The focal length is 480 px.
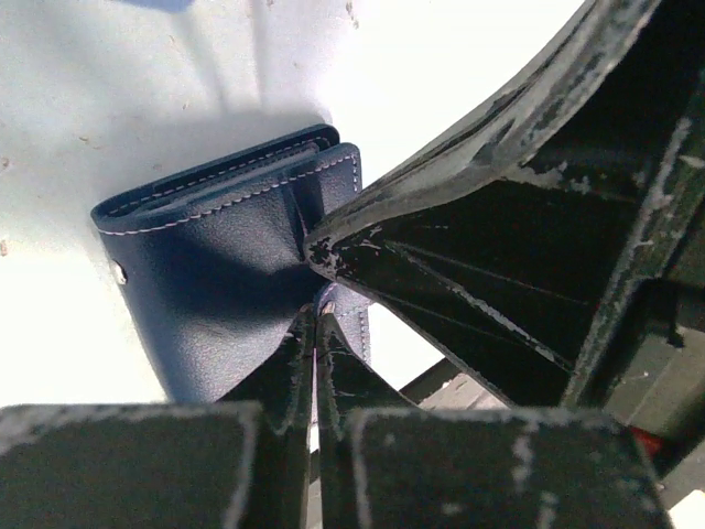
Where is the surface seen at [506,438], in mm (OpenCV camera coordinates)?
(10, 12, 33)

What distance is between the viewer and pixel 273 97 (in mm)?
129

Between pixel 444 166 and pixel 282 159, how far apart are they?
59 millimetres

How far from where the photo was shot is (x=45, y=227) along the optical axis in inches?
4.24

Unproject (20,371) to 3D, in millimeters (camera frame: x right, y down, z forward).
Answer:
(-89, 29, 120)

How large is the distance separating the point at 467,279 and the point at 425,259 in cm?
1.1

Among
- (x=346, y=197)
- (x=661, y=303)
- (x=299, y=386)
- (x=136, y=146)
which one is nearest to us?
(x=661, y=303)

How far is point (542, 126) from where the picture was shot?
0.064 metres

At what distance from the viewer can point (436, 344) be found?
0.404 ft

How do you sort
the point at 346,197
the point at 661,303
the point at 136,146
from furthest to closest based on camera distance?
the point at 346,197 → the point at 136,146 → the point at 661,303

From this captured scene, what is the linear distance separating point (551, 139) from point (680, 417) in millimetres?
47

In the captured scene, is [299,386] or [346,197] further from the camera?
[346,197]

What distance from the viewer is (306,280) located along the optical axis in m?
0.146

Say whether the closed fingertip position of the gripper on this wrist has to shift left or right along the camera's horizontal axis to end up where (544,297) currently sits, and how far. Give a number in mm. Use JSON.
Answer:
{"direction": "right", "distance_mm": 50}

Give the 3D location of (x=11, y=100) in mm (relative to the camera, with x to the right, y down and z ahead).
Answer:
(-70, -34, 92)

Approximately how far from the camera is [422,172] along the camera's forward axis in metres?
0.101

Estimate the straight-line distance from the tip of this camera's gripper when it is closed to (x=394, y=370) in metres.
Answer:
0.103

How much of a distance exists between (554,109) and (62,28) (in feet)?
0.311

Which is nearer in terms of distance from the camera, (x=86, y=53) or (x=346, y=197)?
(x=86, y=53)

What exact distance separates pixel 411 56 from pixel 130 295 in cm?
11.2

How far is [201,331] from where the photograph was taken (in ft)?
0.426

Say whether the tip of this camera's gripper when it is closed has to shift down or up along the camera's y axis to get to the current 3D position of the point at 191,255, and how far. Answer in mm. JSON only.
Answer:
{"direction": "up", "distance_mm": 22}

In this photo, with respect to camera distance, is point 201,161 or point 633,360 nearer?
point 633,360

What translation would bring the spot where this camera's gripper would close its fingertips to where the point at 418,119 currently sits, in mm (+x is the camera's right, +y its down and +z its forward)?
(34, -70, 19)

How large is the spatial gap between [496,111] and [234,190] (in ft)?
0.211

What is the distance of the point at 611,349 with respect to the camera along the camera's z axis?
8.1cm

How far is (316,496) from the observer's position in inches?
2.98
